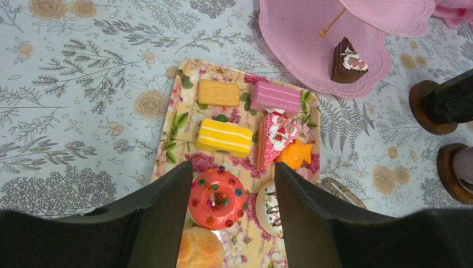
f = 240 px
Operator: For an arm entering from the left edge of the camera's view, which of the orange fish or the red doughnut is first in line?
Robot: the red doughnut
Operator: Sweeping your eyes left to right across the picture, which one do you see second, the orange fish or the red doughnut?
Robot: the orange fish
